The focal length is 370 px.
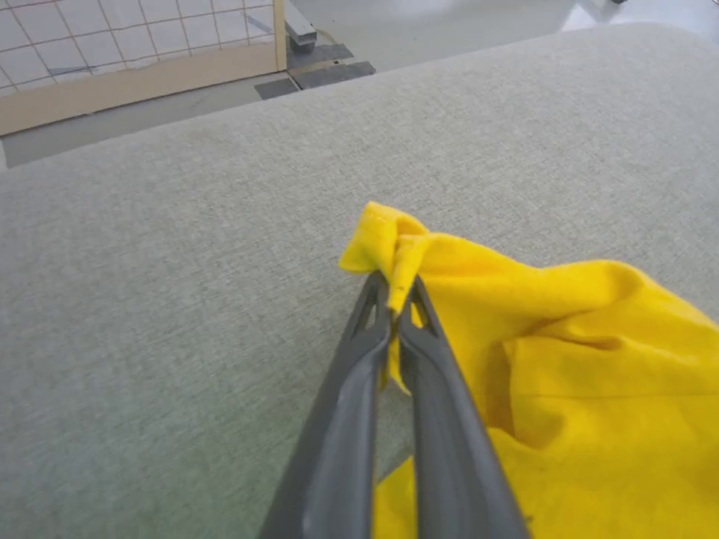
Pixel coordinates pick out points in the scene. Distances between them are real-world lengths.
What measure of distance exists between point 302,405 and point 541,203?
0.489 ft

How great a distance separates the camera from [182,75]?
2.076ft

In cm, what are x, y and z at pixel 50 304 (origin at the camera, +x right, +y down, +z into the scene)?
(-10.2, 1.1, 12.3)

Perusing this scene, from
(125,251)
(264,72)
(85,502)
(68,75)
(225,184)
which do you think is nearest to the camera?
(85,502)

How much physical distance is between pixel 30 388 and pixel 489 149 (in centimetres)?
21.6

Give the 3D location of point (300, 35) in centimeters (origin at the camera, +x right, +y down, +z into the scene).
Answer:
(-11.2, -44.7, 68.0)

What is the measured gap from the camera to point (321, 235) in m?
0.151

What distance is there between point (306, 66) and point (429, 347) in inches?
32.36

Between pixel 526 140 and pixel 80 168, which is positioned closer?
pixel 80 168

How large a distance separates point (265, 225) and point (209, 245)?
2.2 cm

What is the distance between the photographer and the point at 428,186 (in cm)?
17.4

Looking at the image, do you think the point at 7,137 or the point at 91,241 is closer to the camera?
the point at 91,241

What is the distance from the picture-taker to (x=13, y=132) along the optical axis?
1.884 ft

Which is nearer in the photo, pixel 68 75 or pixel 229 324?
pixel 229 324

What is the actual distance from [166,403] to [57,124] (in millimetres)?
708

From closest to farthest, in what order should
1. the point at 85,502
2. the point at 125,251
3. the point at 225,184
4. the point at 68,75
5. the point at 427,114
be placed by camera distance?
the point at 85,502 → the point at 125,251 → the point at 225,184 → the point at 427,114 → the point at 68,75

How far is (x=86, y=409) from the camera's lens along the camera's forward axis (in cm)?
10.9

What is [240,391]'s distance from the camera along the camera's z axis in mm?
118

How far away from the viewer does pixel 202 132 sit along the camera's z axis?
17.4 cm

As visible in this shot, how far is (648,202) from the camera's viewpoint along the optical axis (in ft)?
0.645

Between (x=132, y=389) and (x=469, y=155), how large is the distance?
0.178 m

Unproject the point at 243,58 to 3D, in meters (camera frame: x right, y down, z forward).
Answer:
(-0.213, -0.388, 0.660)

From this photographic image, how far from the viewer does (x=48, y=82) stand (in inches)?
21.19
